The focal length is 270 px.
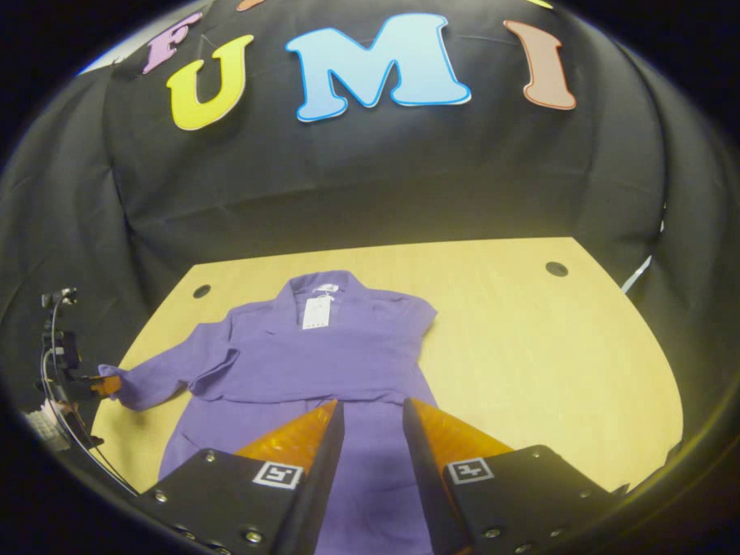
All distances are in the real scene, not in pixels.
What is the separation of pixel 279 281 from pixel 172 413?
1.320 feet

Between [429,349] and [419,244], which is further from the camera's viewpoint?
[419,244]

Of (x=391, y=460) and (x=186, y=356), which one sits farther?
(x=186, y=356)

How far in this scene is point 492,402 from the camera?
27.8 centimetres

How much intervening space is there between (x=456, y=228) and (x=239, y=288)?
0.555 metres

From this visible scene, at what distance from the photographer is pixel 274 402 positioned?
0.294 meters

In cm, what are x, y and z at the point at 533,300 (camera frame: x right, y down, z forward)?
(30.5, 4.7, 42.2)

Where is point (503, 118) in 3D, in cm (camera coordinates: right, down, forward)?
(28.2, -38.7, 40.9)

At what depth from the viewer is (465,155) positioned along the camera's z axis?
1.581 feet

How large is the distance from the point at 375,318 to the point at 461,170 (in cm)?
40.1

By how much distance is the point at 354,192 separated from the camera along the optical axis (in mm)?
568

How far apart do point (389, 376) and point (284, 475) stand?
26.1cm

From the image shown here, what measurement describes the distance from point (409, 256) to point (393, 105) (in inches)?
15.18

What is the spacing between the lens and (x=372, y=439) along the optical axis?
0.252 meters

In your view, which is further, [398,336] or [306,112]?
[306,112]

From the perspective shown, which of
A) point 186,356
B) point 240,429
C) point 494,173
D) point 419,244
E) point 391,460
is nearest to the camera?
point 391,460

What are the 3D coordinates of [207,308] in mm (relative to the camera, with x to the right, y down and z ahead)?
(-376, 79, 521)

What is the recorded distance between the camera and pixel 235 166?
0.548 m

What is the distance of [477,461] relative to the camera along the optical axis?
66mm

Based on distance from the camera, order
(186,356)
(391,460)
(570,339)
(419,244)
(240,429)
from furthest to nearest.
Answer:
(419,244)
(186,356)
(570,339)
(240,429)
(391,460)

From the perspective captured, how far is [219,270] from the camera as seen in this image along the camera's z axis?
2.200ft

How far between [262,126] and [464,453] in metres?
0.681

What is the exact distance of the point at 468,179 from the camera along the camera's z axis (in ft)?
1.715
